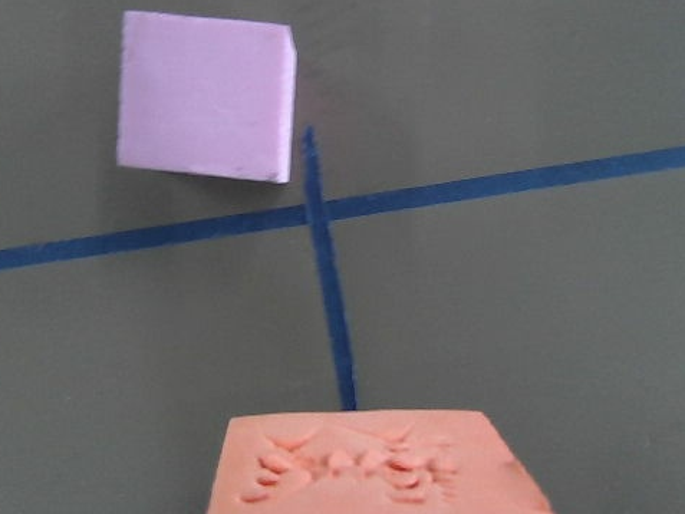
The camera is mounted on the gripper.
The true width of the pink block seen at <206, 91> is 0.07 metres.
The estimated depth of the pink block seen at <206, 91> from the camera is 0.25 metres.
